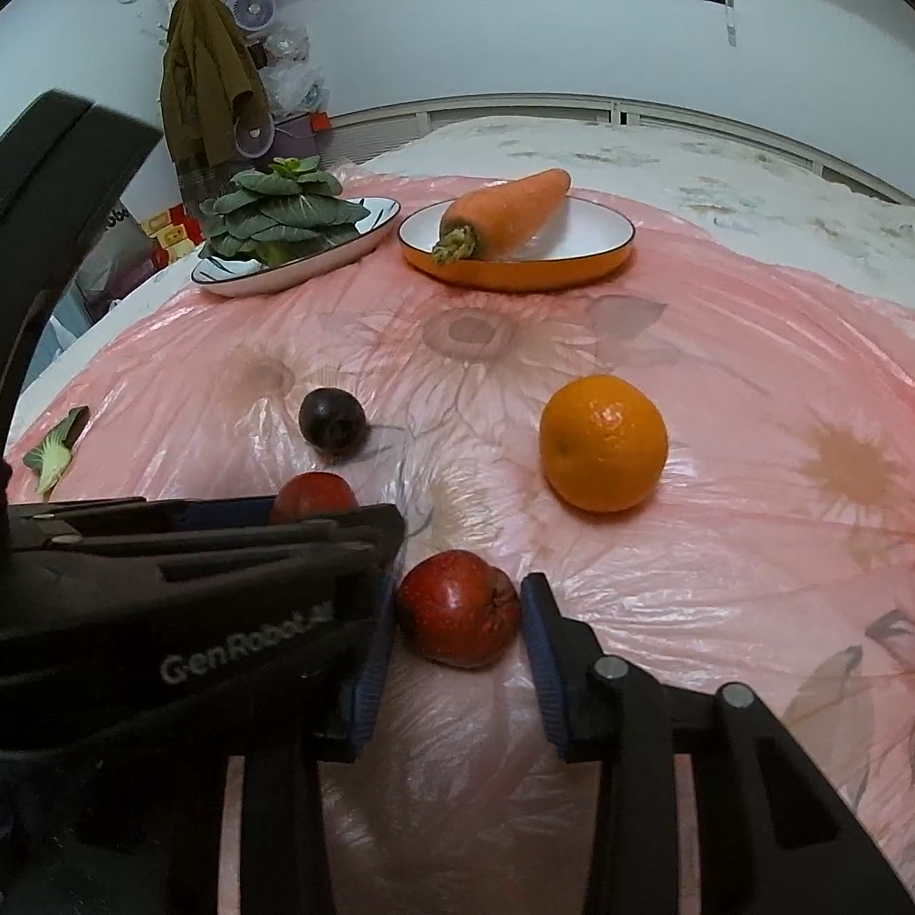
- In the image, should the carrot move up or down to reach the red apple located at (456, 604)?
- Down
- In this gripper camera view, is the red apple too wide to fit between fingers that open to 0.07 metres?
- Nope
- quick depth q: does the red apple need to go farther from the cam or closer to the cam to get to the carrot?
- Farther
